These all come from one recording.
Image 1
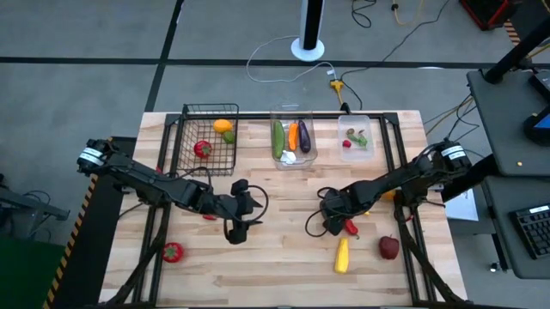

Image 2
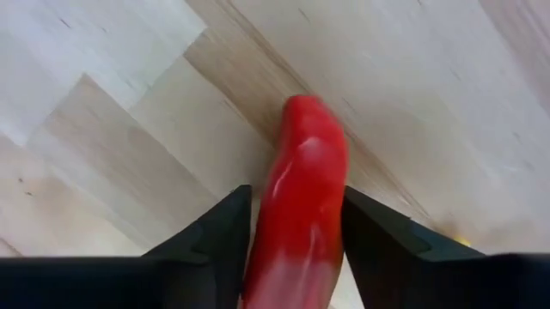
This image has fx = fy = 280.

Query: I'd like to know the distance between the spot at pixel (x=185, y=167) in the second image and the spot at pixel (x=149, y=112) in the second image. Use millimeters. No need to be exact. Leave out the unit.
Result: 24
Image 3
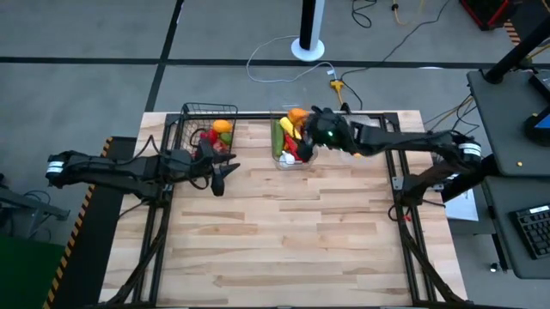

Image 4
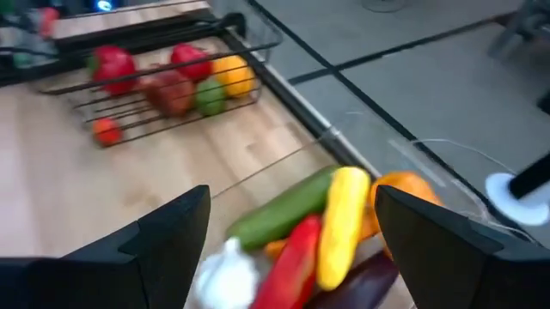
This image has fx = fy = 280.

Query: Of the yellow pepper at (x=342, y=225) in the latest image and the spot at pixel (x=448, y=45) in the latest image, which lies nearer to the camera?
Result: yellow pepper at (x=342, y=225) in the latest image
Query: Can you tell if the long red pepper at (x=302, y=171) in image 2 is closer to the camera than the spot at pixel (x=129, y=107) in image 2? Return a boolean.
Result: True
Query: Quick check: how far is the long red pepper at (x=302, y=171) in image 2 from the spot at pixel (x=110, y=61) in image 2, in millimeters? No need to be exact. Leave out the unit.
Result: 77
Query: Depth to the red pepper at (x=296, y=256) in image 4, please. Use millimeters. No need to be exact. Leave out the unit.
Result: 258
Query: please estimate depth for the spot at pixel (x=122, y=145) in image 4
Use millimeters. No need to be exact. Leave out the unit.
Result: 384
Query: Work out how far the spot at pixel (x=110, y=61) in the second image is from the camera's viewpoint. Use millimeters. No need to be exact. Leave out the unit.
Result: 97
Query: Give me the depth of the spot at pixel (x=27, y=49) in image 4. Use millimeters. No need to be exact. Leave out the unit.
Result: 439
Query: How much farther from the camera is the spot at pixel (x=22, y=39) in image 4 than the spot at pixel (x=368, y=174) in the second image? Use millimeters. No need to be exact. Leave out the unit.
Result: 336
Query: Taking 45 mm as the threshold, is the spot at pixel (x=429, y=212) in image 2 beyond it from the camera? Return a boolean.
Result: True
